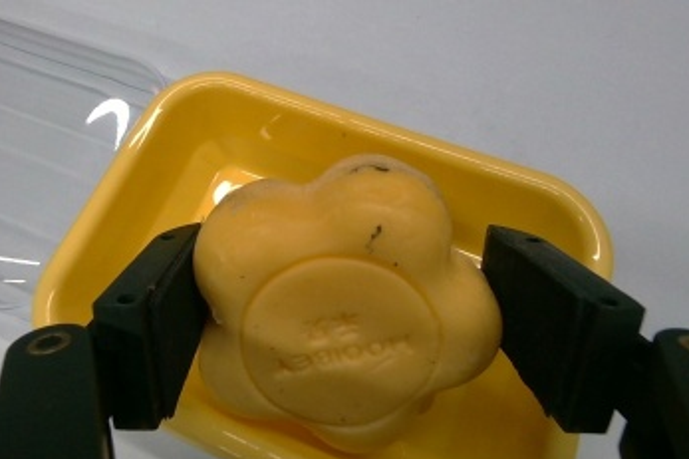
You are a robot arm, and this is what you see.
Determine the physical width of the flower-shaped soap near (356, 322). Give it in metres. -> I'd estimate 0.052 m.
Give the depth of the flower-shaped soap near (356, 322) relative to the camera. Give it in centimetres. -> Close to 7.3 cm.
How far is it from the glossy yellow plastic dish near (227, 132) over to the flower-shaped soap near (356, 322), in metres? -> I'd say 0.085 m.
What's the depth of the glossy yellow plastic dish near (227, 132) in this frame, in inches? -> That's 5.3 in.
